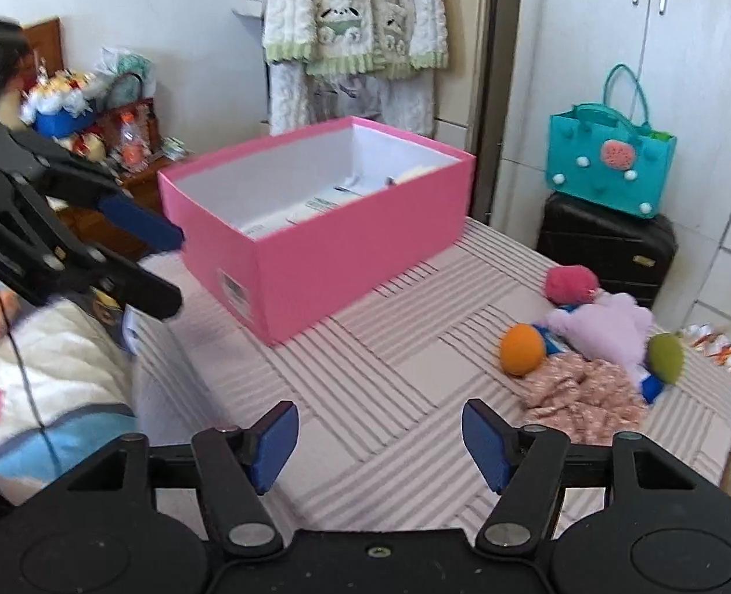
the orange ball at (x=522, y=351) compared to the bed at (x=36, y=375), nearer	orange ball
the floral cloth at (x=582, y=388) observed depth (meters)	0.296
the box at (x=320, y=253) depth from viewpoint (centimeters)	35.4
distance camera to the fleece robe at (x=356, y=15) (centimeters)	97.5
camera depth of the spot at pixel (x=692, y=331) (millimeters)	1018
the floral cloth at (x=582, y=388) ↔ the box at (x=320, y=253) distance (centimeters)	23.4
